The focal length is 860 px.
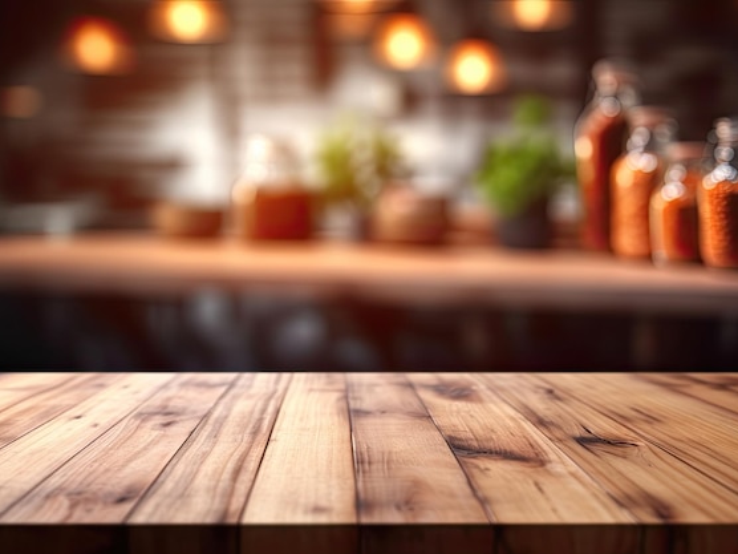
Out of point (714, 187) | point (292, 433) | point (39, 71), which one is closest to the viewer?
point (292, 433)

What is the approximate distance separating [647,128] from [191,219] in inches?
49.8

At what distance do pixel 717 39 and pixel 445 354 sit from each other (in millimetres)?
3669

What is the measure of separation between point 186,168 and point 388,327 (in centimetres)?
317

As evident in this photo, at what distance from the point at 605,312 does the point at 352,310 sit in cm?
50

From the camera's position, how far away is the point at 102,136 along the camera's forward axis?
15.0 feet

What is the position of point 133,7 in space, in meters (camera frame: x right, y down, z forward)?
(-1.24, -1.41, 4.53)

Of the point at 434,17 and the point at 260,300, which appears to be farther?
the point at 434,17

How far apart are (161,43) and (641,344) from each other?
3693 mm

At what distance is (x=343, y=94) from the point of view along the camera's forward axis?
478 cm

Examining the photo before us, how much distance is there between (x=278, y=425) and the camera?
80 centimetres

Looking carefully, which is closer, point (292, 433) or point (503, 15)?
point (292, 433)

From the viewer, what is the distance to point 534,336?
1742 millimetres

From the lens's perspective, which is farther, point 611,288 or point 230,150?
point 230,150

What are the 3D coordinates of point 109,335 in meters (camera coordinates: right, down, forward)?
(-0.61, 0.14, 2.05)

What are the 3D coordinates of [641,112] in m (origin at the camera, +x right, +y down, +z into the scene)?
(0.58, -0.35, 1.80)

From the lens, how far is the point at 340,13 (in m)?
4.69

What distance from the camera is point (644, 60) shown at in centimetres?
489

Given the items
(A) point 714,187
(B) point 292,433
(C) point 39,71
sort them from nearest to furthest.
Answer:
(B) point 292,433 → (A) point 714,187 → (C) point 39,71

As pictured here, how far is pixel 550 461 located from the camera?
0.68m

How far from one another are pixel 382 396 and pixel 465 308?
736 millimetres

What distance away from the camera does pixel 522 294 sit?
62.6 inches

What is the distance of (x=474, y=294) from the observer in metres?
1.62
